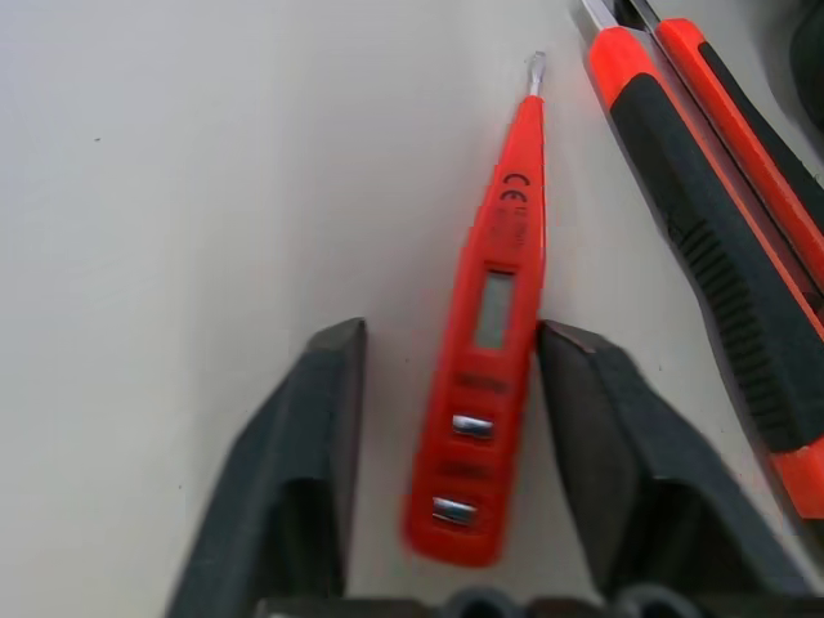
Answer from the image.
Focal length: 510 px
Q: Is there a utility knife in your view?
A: Yes, there is.
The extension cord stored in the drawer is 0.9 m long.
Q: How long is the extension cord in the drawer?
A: 0.9 m
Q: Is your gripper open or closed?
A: It's open.
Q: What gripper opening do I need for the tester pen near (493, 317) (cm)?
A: 1.6
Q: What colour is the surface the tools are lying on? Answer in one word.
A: White
